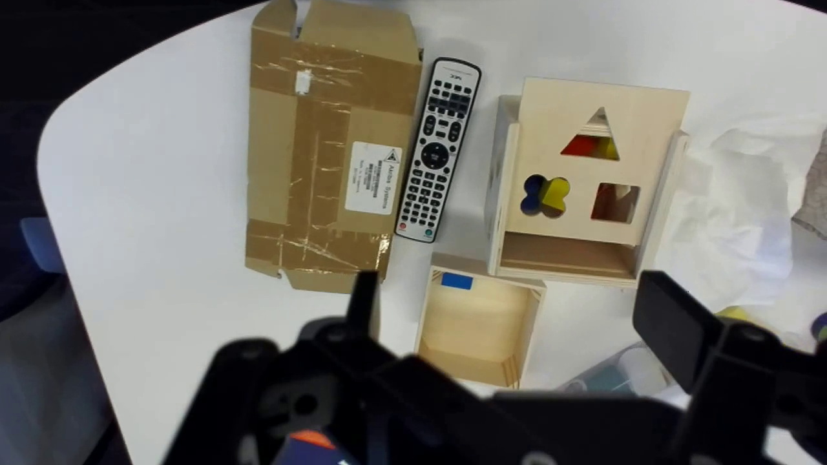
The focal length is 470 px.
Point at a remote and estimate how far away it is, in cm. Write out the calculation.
Location: (455, 75)
Edges: (410, 238), (460, 60)
Span in pixels = √((460 - 410)² + (238 - 60)²) = 185 px
Physical span ≈ 20.1 cm
Distance from the camera = focal length × physical span / span in pixels = 470 × 20.1 / 185 = 51.1 cm
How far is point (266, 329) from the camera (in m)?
0.66
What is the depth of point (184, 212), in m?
0.60
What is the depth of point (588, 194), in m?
0.41
